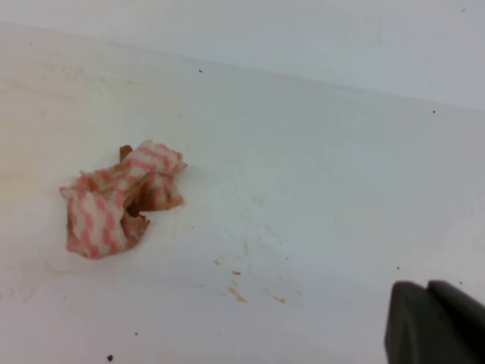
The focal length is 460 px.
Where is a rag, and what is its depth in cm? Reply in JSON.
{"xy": [122, 199], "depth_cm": 31.6}
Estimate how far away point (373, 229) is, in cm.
38.7
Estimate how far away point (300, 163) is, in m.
0.444
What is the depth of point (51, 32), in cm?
56.8
